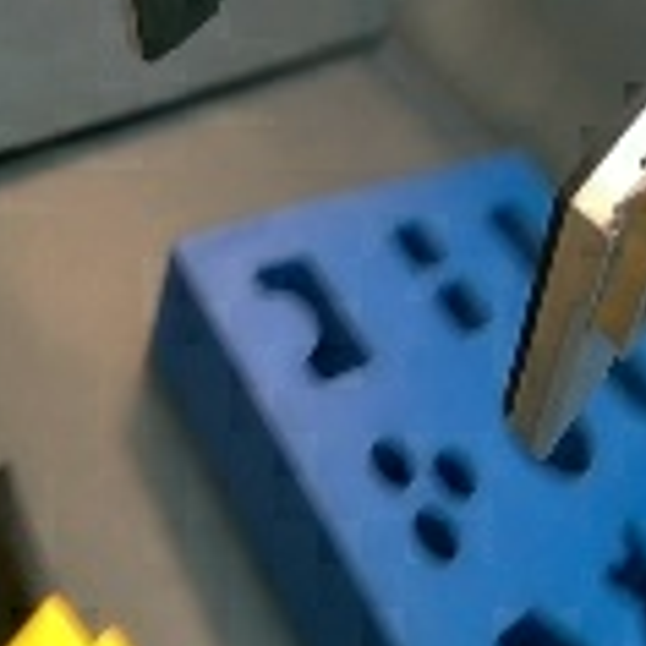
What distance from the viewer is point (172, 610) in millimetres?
314

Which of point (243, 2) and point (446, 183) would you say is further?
point (243, 2)

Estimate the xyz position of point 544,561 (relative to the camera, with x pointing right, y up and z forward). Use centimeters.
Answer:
(8.3, -6.8, 32.3)

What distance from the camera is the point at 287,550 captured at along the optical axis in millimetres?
319

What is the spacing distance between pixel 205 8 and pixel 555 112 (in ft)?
1.410

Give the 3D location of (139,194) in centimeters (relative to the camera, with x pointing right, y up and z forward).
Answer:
(-9.4, 4.9, 43.6)

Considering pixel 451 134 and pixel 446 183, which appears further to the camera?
pixel 451 134

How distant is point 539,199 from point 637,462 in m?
0.137

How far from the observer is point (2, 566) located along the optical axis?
0.788ft

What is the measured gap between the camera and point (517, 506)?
1.094 ft

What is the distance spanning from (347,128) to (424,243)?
139 millimetres

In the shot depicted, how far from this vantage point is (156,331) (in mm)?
372

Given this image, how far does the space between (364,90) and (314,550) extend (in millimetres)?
322

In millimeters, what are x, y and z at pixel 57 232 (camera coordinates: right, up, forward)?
(-125, 32, 400)

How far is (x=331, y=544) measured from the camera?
297 millimetres

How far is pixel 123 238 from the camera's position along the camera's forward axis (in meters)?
0.413

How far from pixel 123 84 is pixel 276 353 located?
0.184 metres

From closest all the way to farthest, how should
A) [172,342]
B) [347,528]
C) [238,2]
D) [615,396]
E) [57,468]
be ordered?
[347,528], [57,468], [172,342], [615,396], [238,2]

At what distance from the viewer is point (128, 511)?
33.1 cm

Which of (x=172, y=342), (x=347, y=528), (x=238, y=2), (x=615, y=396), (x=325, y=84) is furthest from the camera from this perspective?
(x=325, y=84)

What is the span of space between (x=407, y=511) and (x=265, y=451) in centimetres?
5.5

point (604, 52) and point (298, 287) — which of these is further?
point (604, 52)

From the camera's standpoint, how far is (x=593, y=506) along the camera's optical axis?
0.349 meters
